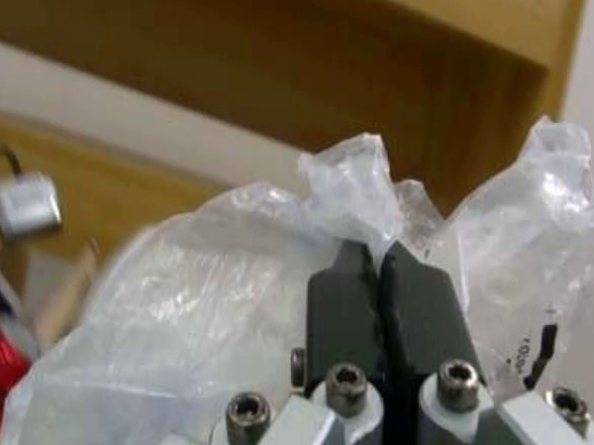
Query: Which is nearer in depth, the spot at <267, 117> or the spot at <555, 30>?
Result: the spot at <555, 30>
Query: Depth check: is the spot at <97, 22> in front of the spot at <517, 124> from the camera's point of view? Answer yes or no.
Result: no
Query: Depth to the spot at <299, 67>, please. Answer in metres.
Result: 0.851 m
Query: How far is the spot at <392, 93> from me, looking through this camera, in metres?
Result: 0.868 m
